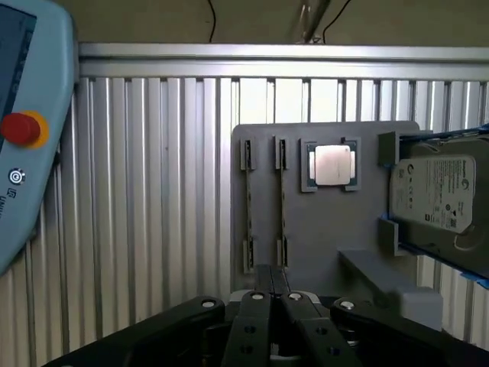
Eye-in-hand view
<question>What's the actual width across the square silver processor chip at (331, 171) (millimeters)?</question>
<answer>40</answer>
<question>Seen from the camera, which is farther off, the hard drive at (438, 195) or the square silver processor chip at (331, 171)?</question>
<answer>square silver processor chip</answer>
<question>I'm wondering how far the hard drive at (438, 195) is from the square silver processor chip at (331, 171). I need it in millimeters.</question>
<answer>102</answer>
